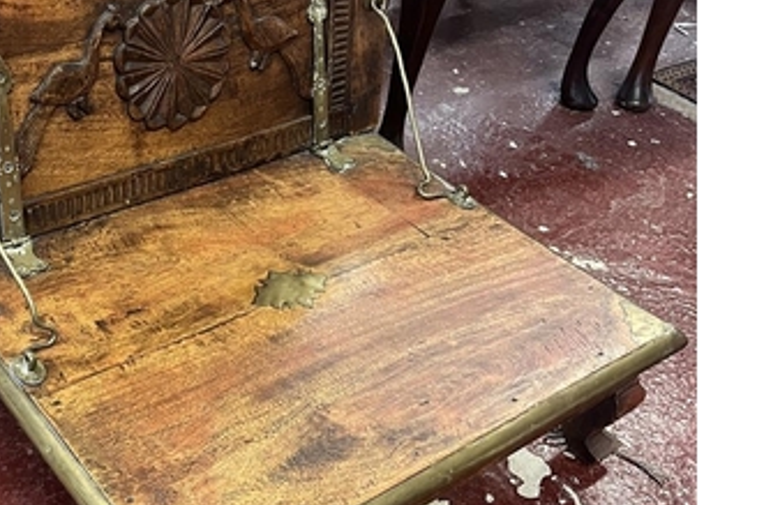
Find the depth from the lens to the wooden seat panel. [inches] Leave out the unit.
46.3

